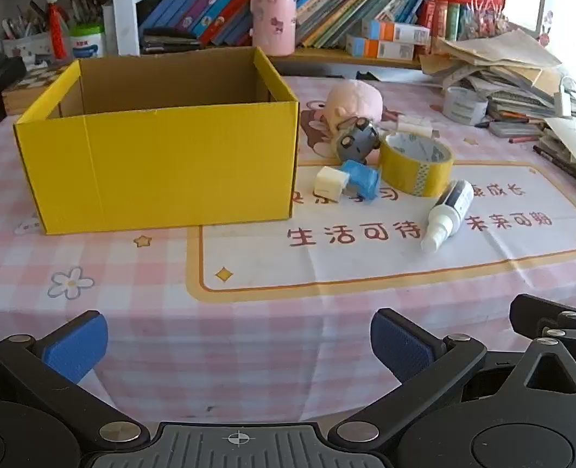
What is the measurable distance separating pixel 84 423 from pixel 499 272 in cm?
36.6

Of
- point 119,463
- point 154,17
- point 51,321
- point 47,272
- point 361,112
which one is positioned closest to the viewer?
point 119,463

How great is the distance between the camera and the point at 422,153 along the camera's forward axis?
47.5 cm

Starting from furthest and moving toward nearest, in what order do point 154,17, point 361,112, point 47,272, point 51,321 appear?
point 154,17 > point 361,112 > point 47,272 > point 51,321

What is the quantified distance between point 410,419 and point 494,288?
0.306 meters

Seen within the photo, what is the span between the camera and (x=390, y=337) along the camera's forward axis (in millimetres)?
126

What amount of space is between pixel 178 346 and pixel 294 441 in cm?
25.4

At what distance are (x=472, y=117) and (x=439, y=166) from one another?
0.284 meters

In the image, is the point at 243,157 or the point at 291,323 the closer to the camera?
the point at 291,323

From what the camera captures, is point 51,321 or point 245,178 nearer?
point 51,321

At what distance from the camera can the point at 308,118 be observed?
57.8cm

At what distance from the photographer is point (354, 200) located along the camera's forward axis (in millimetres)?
414

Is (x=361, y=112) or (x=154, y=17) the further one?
(x=154, y=17)

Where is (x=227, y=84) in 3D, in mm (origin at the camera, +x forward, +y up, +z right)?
(476, 185, -72)

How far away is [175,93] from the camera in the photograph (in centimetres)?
47.0

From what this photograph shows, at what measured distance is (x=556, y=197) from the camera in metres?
0.464

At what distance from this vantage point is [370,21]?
728 mm

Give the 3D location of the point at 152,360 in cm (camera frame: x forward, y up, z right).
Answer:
(30.2, -10.3, -10.6)

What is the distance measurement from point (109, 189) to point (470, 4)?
88.1 cm

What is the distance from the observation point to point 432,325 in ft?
1.046

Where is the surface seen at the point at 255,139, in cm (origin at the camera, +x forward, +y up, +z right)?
(31.8, 7.5, -2.5)

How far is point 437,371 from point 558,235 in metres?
0.424

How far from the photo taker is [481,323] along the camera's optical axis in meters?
0.333
